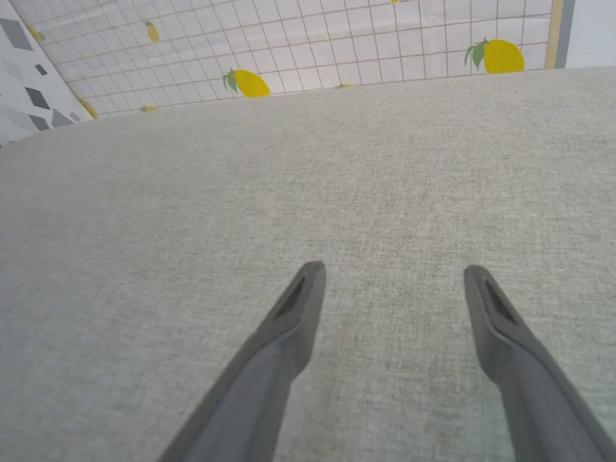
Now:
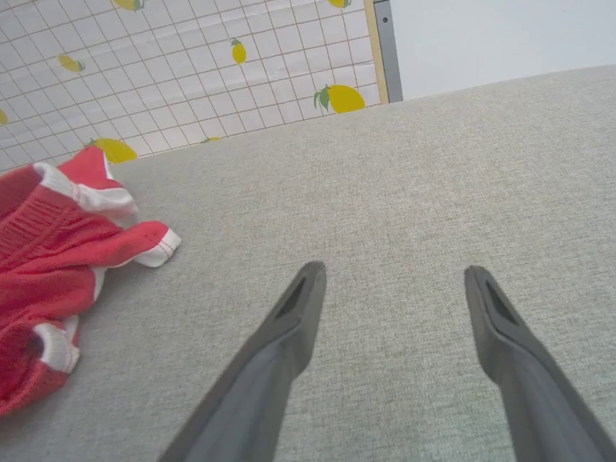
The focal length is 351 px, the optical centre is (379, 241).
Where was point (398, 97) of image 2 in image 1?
[561, 64]
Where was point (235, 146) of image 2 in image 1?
[413, 93]
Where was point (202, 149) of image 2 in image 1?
[369, 92]
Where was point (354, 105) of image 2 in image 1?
[510, 67]
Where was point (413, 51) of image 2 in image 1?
[595, 10]
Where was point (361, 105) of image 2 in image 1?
[519, 67]
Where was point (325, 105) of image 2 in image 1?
[477, 62]
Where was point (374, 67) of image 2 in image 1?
[549, 23]
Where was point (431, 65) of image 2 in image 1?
[614, 31]
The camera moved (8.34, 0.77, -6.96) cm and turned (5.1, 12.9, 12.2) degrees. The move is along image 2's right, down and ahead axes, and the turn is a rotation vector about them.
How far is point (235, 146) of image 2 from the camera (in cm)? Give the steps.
Same point in image 1: (413, 93)
Lens distortion: small
Without the rotation = (413, 93) rotated by (-5.1, -12.9, -12.2) degrees = (306, 131)
Disparity in x = 306 - 235 = 71 px
Pixels from centre = 306 - 379 = -73 px
Depth = (focal length * move right - pixels from centre * move ahead) / disparity = (351 * 8.34 - (-73) * (-6.96)) / 71 = (2927.34 - 508.08) / 71 = 2419.26 / 71 = 34.1 cm
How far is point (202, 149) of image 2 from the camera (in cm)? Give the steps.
Same point in image 1: (369, 92)
Lens distortion: small
Without the rotation = (369, 92) rotated by (-5.1, -12.9, -12.2) degrees = (261, 136)
Disparity in x = 261 - 202 = 59 px
Pixels from centre = 261 - 379 = -118 px
Depth = (focal length * move right - pixels from centre * move ahead) / disparity = (351 * 8.34 - (-118) * (-6.96)) / 59 = (2927.34 - 821.28) / 59 = 2106.06 / 59 = 35.7 cm
